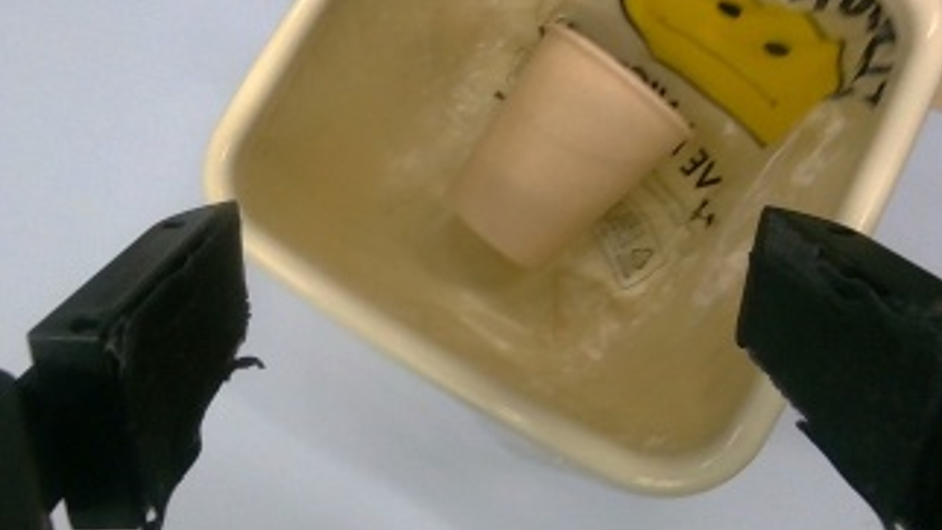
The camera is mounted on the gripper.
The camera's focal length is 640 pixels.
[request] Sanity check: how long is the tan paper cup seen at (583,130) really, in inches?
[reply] 3.3 inches.
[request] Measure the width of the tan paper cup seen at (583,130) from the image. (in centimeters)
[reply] 5.7 centimeters.
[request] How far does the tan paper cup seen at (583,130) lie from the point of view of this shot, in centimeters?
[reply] 23.2 centimeters.
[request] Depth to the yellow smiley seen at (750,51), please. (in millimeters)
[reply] 220 millimeters.
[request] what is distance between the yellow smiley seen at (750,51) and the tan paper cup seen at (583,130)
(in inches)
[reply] 2.5 inches.
